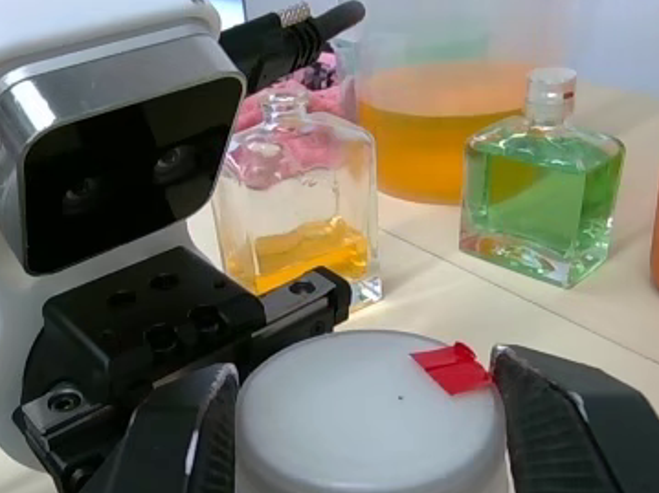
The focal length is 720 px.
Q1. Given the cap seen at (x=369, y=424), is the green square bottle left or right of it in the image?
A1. Right

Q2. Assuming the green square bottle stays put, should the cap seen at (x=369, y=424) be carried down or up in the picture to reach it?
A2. Up

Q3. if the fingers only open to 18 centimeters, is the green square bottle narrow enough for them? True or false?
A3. True

